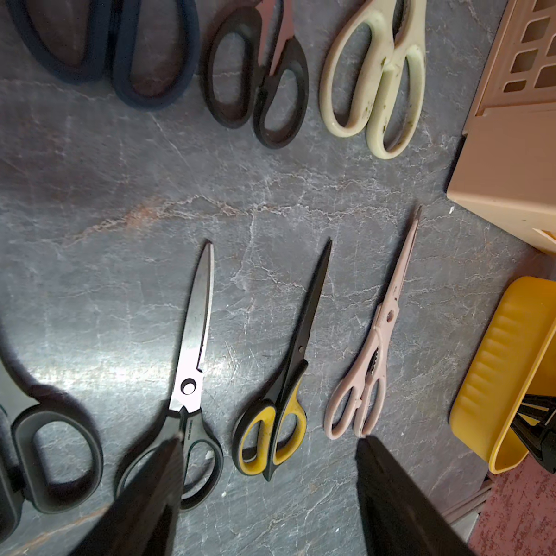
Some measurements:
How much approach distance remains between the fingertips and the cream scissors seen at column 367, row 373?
6.3in
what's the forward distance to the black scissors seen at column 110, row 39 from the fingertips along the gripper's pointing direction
3.4in
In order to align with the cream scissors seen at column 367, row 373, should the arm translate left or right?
right
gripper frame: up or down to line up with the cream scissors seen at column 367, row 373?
down
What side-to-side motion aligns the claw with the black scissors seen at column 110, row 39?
left: 2.4in
